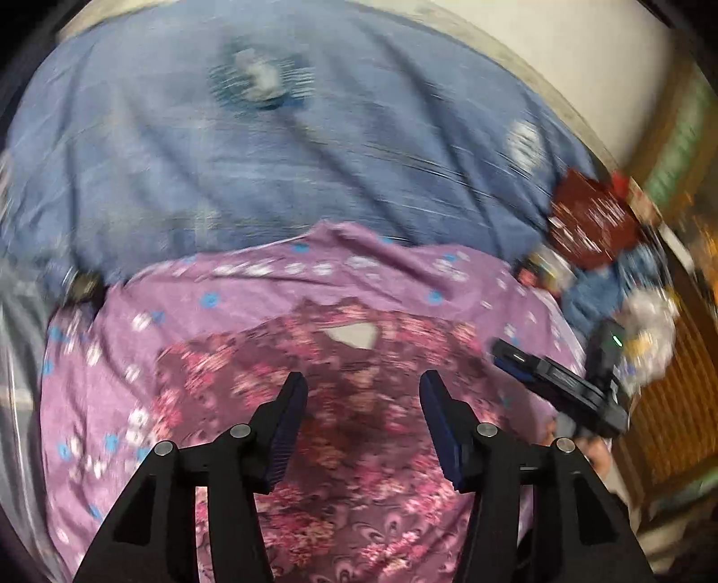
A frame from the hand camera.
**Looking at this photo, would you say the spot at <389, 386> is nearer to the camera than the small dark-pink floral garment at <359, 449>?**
No

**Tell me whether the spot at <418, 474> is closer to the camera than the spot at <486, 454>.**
No

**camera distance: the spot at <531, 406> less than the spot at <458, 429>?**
No

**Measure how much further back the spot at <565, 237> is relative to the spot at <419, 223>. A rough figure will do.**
12 centimetres

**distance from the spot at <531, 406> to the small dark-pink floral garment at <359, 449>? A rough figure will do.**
28 centimetres

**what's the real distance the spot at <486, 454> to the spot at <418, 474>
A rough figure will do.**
23 centimetres

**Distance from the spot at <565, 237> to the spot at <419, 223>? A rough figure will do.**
49 centimetres

